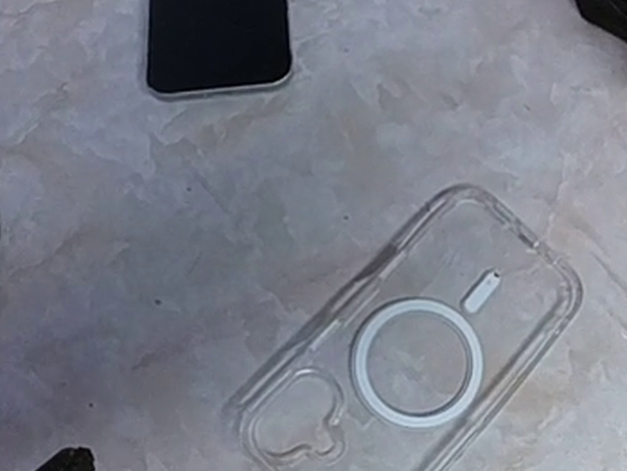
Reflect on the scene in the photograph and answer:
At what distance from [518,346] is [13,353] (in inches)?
8.81

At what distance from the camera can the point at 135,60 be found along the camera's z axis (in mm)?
298

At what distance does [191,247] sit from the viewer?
276 millimetres

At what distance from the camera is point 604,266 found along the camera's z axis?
275mm

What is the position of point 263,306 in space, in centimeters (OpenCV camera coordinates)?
(-2.1, 3.0, 27.0)

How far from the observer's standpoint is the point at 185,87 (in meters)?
0.287

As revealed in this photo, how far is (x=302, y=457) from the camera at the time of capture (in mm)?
254

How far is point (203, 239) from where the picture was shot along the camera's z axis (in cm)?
27.7

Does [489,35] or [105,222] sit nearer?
[105,222]

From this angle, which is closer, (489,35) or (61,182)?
(61,182)

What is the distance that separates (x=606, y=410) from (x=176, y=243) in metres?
0.206

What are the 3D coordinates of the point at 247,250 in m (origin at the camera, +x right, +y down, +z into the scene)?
(-0.029, 0.007, 0.276)

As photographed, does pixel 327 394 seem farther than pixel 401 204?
No

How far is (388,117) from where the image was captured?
0.292 metres

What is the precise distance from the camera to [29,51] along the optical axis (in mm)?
299

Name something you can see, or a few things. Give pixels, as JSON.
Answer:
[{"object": "white ring", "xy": [406, 360]}]

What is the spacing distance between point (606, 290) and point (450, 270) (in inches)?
2.99

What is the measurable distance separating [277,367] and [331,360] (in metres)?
0.023
